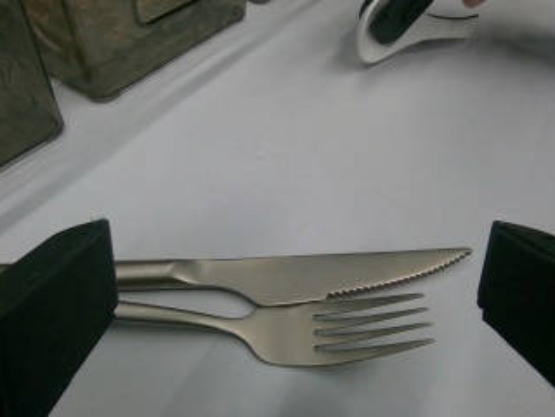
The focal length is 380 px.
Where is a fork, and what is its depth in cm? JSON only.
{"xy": [292, 334], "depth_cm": 14.0}
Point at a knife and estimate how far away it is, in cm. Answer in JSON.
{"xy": [285, 280], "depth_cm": 15.3}
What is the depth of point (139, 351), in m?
0.131
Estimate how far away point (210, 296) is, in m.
0.148
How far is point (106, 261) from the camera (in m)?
0.081
